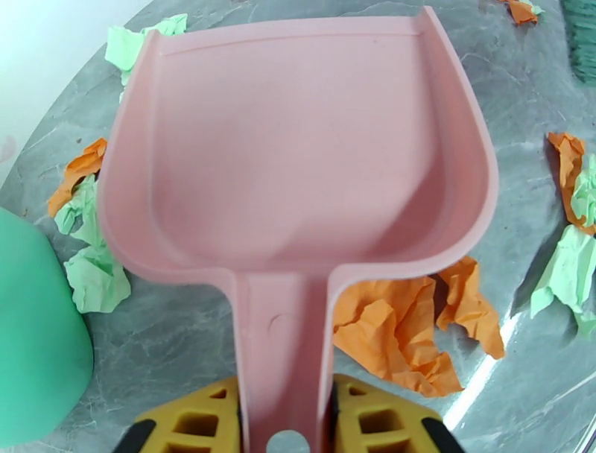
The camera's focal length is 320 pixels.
Depth to the dustpan near (299,148), please.
Answer: Around 11.5cm
How far back from the lens is the surface at (481,19)?
Answer: Around 22.9cm
which is nearer, the surface at (86,134) or the surface at (190,302)
Answer: The surface at (190,302)
